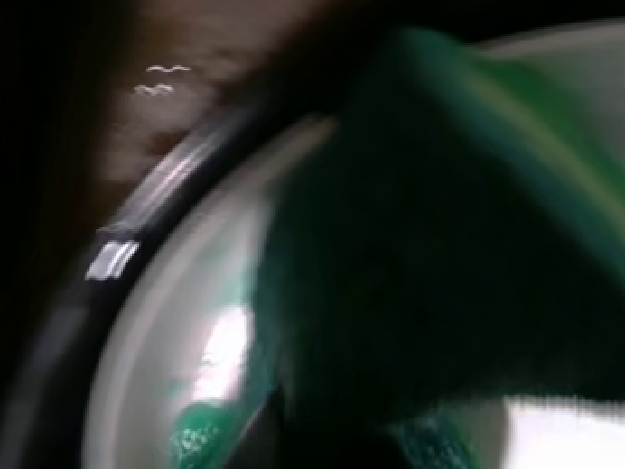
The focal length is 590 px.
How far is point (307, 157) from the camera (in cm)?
10.6
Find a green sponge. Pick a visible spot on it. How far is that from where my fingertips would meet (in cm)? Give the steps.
Where the fingertips would meet: at (310, 424), depth ≈ 9.5 cm
Green sponge: at (475, 273), depth ≈ 10.7 cm
Ahead = object depth − fingertip depth = 10.7 − 9.5 = 1.2 cm
Right of the fingertips ≈ 3.0 cm
Down from the fingertips ≈ -2.3 cm
Straight-line distance = √(ahead² + right² + down²) = √(1.2² + 3.0² + (-2.3)²) = 4.0 cm
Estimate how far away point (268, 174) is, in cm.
10.7
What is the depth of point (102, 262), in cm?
11.7
